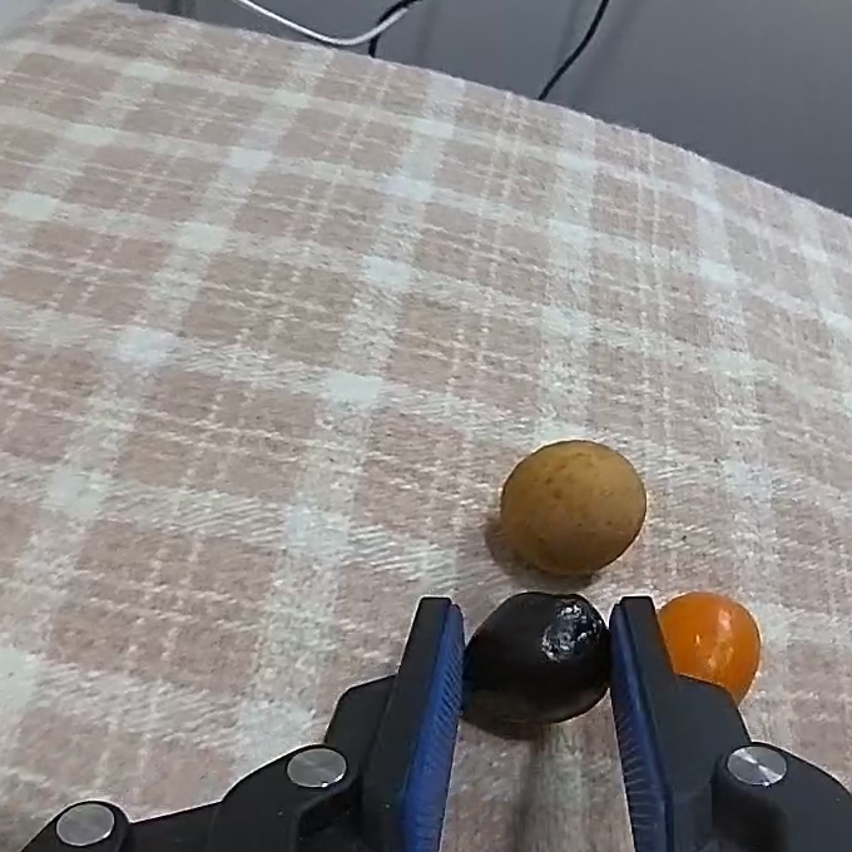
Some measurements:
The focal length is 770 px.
Would cropping away the right half of the photo leave the small brown fruit at (575, 503) in it? -> No
Scrolling through this picture from its lower end, which of the dark fruit at (540, 662) or the small brown fruit at (575, 503) do you come across first? -> The dark fruit
Sliding a ruler held flat across the picture from its top edge downward, which of the small brown fruit at (575, 503) or the dark fruit at (540, 662) does the ruler reach first? -> The small brown fruit
Which side of the small brown fruit at (575, 503) would you tap to send it away from the middle of the picture, right or left? -> Left
